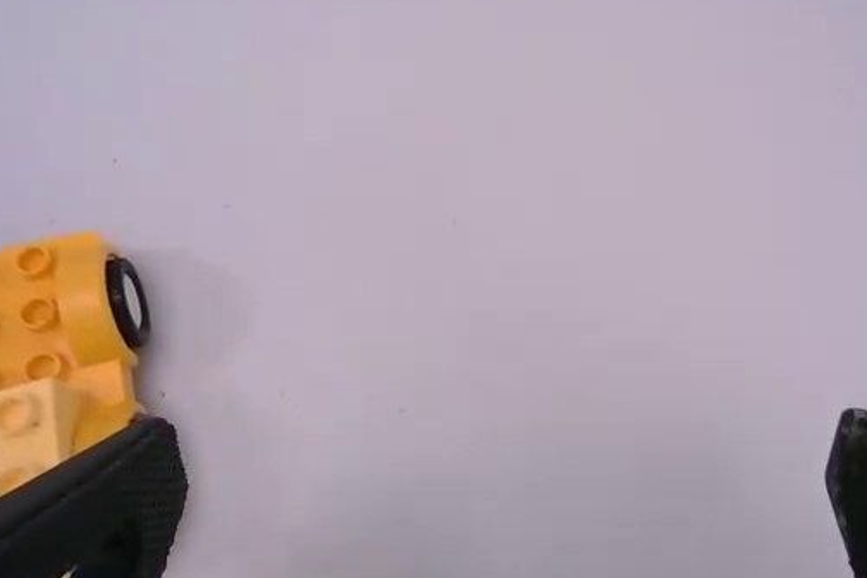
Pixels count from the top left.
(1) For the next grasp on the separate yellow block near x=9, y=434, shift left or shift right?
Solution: left
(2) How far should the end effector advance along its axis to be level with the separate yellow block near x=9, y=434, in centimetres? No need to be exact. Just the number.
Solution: 4
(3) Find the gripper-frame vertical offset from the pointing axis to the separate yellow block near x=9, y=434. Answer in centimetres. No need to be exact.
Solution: 4 down
